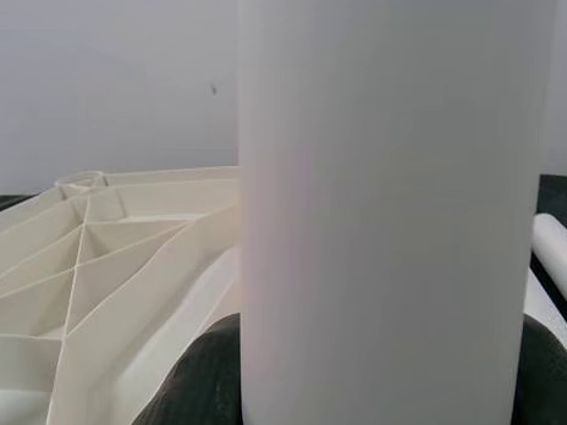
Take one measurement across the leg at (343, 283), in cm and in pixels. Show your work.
Physical size ≈ 3.4 cm
Endpoints: (243, 283), (526, 283)
Apparent size = 526 - 243 = 283 px
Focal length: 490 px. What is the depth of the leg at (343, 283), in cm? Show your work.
Distance from the camera = focal length · physical size / apparent size = 490 · 3.4 / 283 = 5.9 cm
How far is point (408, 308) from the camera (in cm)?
5.4
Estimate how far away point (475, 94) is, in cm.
5.5
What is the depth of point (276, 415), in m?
0.06
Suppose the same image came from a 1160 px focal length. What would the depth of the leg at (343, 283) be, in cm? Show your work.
Distance from the camera = focal length · physical size / apparent size = 1160 · 3.4 / 283 = 13.9 cm
